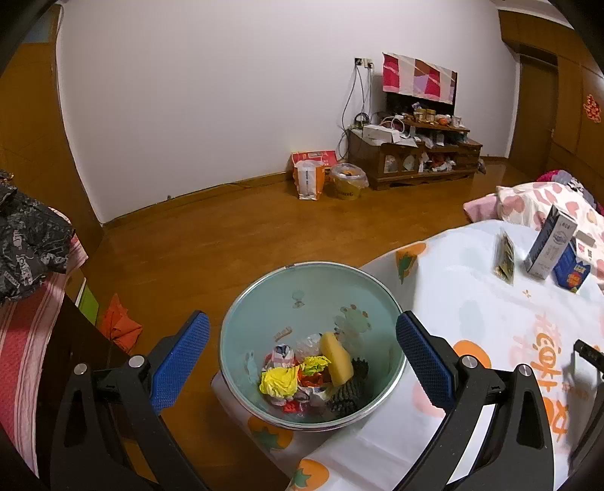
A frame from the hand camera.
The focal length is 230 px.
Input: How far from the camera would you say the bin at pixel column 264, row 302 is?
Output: The camera sees the bin at pixel column 264, row 302 at a depth of 0.33 m.
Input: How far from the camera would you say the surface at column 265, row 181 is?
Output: The camera sees the surface at column 265, row 181 at a depth of 1.91 m.
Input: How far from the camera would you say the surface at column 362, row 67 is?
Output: The camera sees the surface at column 362, row 67 at a depth of 1.49 m.
